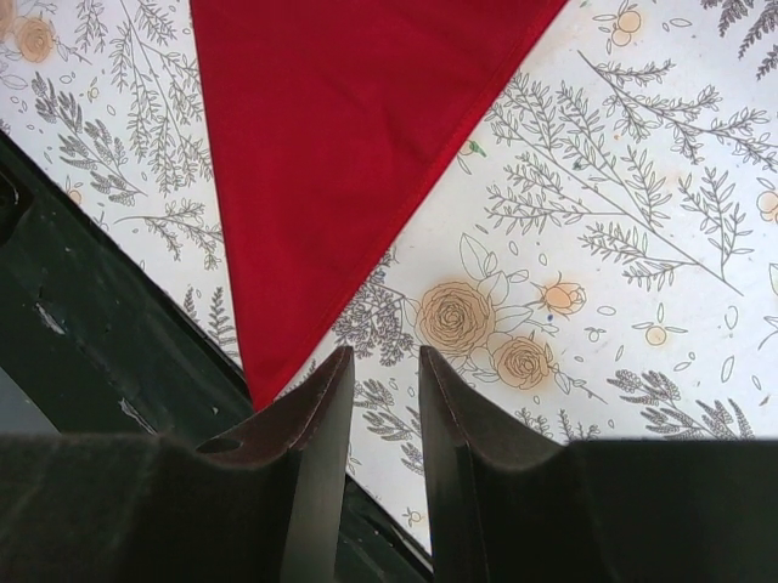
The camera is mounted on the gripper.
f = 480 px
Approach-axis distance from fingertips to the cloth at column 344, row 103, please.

Approximately 6.4 in.

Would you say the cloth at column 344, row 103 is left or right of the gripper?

Left.

